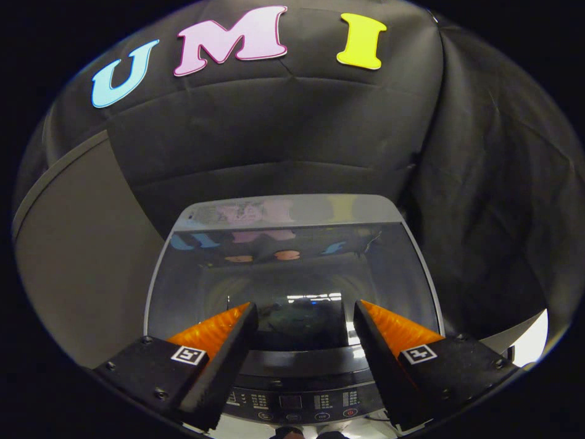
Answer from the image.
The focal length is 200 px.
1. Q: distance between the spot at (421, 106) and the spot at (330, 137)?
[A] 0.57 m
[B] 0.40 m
B
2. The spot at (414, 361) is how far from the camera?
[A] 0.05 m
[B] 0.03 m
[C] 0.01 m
A
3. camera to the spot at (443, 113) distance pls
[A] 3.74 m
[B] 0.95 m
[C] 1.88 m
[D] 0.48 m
D
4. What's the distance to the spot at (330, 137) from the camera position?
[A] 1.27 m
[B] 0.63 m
B
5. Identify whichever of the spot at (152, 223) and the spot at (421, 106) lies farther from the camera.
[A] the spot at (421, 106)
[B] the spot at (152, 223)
B
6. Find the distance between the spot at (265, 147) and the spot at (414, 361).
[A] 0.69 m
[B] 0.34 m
A
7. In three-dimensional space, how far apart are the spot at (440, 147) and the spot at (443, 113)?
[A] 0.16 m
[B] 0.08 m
A
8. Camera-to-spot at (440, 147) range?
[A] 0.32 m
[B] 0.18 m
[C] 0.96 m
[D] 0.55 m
D
